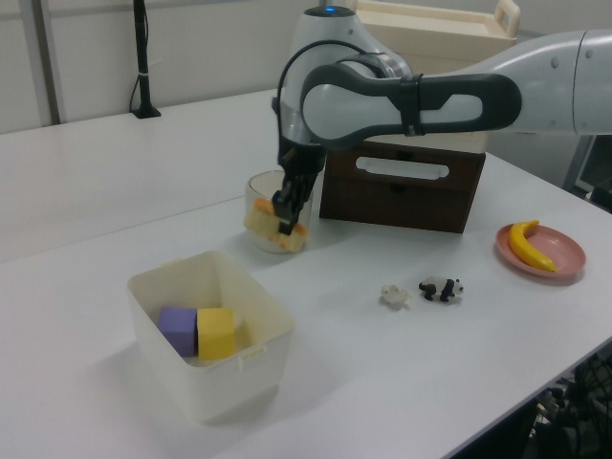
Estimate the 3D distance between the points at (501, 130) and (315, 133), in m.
0.215
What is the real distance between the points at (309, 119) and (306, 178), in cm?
23.0
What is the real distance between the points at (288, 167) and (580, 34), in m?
0.425
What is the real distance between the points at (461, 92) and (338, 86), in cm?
13.9
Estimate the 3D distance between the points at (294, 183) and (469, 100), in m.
0.332
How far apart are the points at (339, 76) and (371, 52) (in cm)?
10.0
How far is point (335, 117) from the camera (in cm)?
68.0
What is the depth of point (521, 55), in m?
0.615
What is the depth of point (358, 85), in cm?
66.4
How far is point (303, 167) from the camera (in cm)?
86.6
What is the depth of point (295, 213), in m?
0.936
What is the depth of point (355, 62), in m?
0.709
